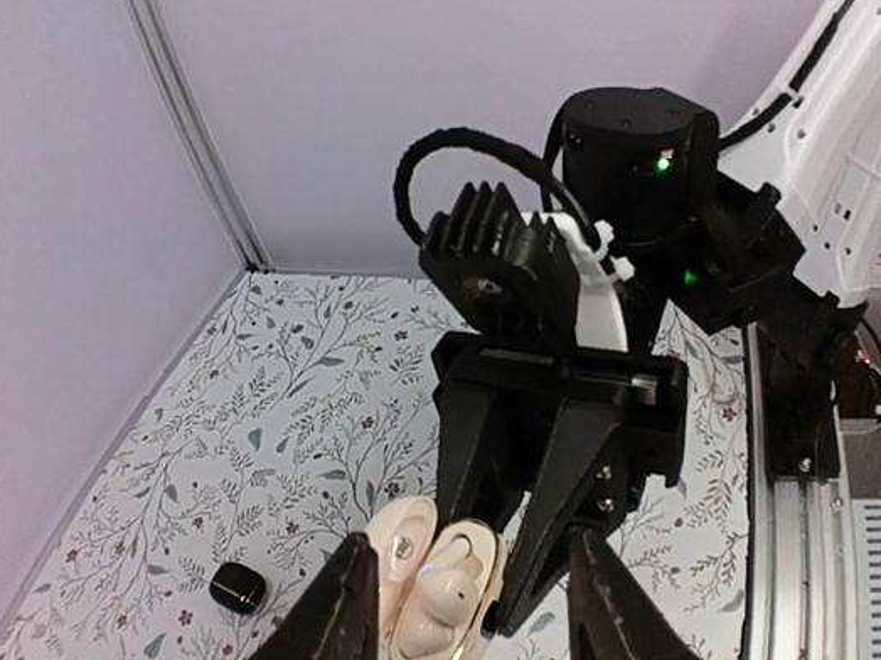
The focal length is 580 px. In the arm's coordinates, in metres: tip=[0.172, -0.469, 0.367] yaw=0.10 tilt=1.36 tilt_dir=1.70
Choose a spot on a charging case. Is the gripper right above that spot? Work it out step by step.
Charging case: at (400, 532)
Spot straight below the gripper: below the picture
Offset right in the picture ≈ -0.032 m
Offset up in the picture ≈ 0.034 m
Picture right, in the arm's axes = (cos(yaw), sin(yaw)) = (cos(0.10), sin(0.10)) = (0.995, 0.100)
Picture up, in the arm's axes = (-sin(yaw), cos(yaw)) = (-0.100, 0.995)
Move = offset right · picture right + offset up · picture up = -0.032 · (0.995, 0.100) + 0.034 · (-0.100, 0.995) = (-0.035, 0.031) m
New position = tip + move = (0.172, -0.469) + (-0.035, 0.031) = (0.137, -0.438) m
Distance to move = √((-0.035)² + 0.031²) = 0.047 m
Lined up (within 0.02 m)? 0.047 ≥ 0.02, so no
